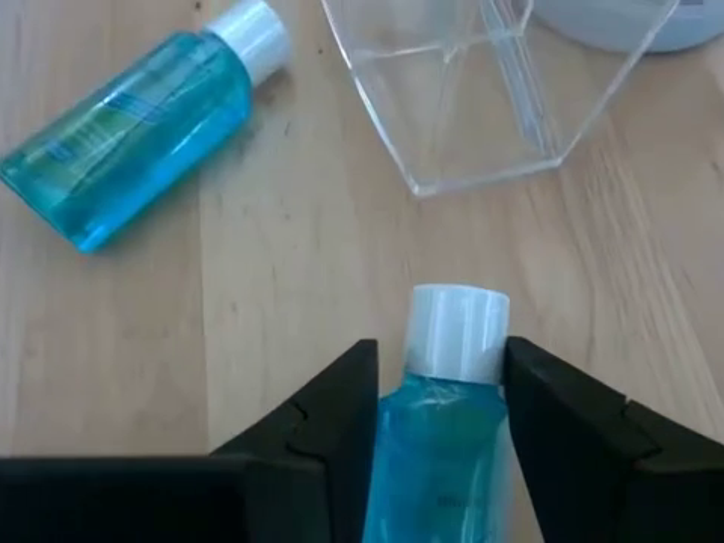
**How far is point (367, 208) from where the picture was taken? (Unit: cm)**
15.1 cm.

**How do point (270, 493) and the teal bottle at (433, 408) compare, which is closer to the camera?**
Point (270, 493).

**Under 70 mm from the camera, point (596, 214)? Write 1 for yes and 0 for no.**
0

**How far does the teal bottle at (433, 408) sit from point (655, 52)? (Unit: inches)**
6.4 in.

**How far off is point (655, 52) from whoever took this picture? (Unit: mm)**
172 mm.

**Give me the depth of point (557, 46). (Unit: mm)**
177 mm.

